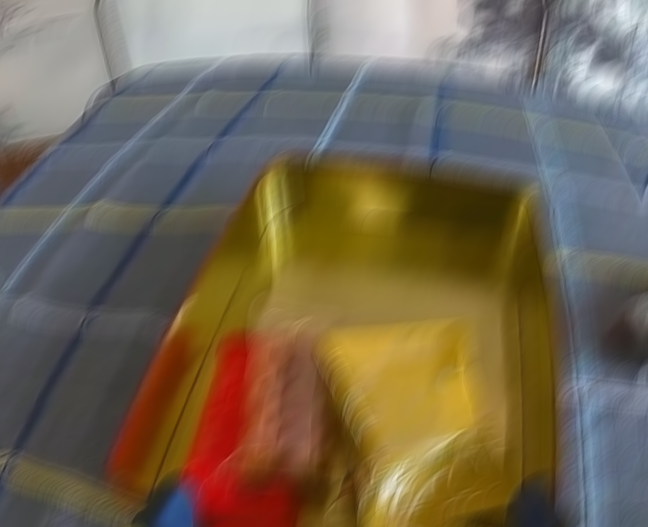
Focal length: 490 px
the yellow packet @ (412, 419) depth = 0.18 meters.
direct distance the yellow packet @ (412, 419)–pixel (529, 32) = 0.97 meters.
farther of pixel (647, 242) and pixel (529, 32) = Pixel (529, 32).
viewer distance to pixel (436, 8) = 0.91 meters.
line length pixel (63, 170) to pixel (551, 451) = 0.49 meters.
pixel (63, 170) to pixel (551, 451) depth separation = 0.28 meters.
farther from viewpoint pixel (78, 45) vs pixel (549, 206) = Pixel (78, 45).
